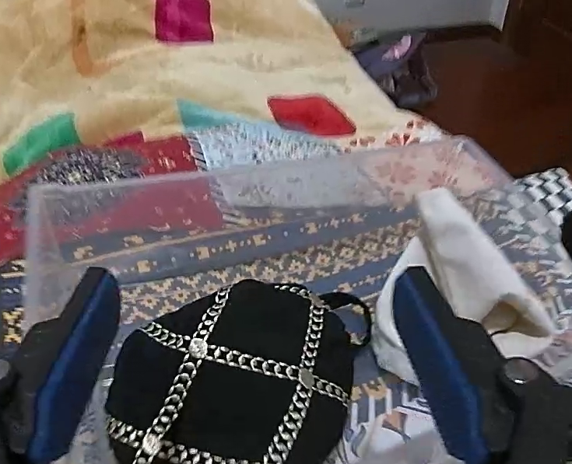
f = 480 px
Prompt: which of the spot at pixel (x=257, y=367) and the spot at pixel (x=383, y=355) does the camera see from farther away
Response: the spot at pixel (x=383, y=355)

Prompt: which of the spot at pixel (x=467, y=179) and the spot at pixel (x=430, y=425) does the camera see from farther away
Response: the spot at pixel (x=467, y=179)

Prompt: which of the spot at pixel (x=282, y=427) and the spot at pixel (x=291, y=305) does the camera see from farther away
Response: the spot at pixel (x=291, y=305)

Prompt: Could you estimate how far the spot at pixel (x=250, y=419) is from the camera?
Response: approximately 18.3 centimetres

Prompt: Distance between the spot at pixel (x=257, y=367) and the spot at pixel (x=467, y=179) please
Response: approximately 17.8 centimetres

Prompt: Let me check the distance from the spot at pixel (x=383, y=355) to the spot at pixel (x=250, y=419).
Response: approximately 8.4 centimetres

